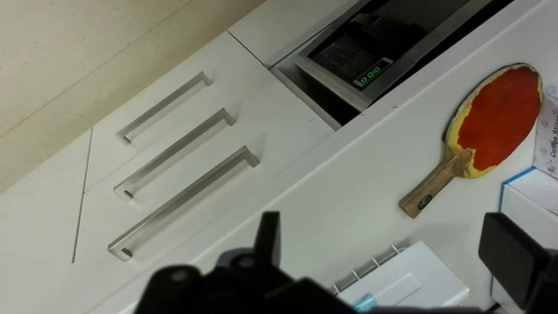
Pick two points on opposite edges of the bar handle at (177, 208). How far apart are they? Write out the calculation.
Actual size: about 23.6 cm
Opposite edges: (114, 255), (252, 153)
Size in the image = sqrt((252 - 114)^2 + (255 - 153)^2) = 172 px
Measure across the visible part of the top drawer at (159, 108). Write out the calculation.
Actual size: about 45.0 cm
Opposite edges: (89, 158), (245, 48)
Size in the image = sqrt((245 - 89)^2 + (158 - 48)^2) = 191 px
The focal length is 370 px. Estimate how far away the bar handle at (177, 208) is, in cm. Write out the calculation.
Distance = focal length * actual size / size in the image = 370 * 23.6 / 172 = 50.8 cm
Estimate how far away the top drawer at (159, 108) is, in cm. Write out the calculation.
Distance = focal length * actual size / size in the image = 370 * 45.0 / 191 = 87.2 cm
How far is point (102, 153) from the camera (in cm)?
86.0
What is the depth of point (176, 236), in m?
0.506
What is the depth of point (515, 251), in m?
0.133
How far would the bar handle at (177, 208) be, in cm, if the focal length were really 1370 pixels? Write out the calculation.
Distance = focal length * actual size / size in the image = 1370 * 23.6 / 172 = 188.0 cm
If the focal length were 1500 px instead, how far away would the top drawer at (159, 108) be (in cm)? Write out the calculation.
Distance = focal length * actual size / size in the image = 1500 * 45.0 / 191 = 353.4 cm
